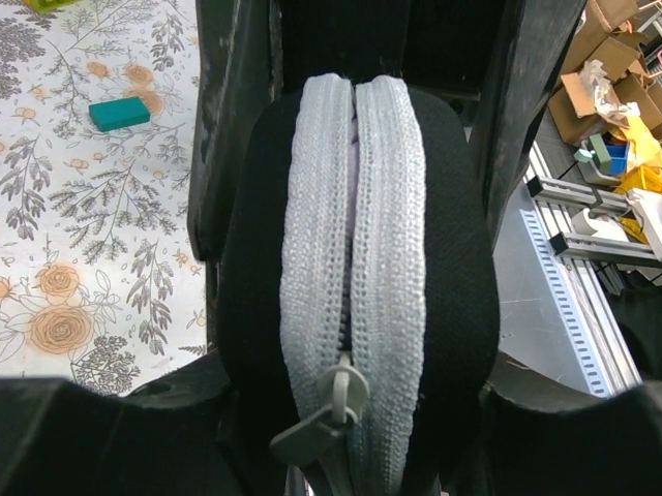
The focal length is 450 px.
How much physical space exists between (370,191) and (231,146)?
1.54 inches

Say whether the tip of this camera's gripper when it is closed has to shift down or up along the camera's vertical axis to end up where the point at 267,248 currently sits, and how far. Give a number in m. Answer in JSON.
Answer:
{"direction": "up", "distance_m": 0.020}

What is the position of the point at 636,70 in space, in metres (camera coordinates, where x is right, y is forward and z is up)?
(2.165, 2.955, 1.259)

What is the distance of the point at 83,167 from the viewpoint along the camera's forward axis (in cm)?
43.3

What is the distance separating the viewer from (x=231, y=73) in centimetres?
10.3

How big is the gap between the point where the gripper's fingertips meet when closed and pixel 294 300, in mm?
72

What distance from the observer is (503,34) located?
4.03 inches

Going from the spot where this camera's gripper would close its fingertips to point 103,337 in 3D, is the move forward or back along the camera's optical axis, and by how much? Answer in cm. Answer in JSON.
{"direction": "forward", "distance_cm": 21.9}

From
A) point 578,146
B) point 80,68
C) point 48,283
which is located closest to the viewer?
point 48,283

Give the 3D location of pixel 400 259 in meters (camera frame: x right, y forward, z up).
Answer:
(0.013, 0.078, -0.002)

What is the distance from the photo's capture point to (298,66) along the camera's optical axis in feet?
0.454

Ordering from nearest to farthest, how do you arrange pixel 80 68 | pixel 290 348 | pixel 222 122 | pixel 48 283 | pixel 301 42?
1. pixel 290 348
2. pixel 222 122
3. pixel 301 42
4. pixel 48 283
5. pixel 80 68

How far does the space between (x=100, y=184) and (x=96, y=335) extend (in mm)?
147

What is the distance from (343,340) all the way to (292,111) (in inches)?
1.93

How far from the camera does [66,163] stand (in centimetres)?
42.8

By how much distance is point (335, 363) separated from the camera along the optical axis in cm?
7.6

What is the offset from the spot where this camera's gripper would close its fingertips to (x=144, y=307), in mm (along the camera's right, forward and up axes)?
(-169, 243, -30)

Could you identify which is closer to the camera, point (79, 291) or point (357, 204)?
point (357, 204)

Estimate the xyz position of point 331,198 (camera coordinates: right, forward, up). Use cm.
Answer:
(0.0, 8.5, 0.9)

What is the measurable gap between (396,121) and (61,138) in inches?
17.54

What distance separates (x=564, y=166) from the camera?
2.542 meters

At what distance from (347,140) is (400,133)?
11 millimetres

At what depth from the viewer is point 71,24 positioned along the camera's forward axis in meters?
0.511

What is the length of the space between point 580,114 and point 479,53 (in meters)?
2.955

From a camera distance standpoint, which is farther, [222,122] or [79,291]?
[79,291]

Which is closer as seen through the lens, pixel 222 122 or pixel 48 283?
pixel 222 122

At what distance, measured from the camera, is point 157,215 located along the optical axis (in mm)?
439
